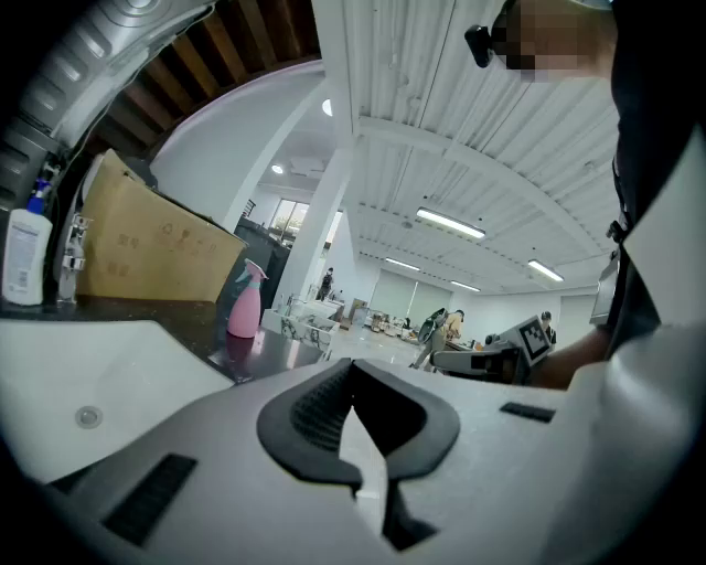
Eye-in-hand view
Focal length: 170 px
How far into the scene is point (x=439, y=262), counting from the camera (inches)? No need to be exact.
~175 inches

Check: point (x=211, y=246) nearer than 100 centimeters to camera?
Yes

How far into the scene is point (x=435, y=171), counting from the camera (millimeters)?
~1773 millimeters

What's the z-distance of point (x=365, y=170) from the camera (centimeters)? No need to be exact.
~231 centimeters

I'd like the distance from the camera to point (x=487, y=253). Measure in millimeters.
~3244 millimeters

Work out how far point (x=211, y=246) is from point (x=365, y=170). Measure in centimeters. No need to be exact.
~252 centimeters

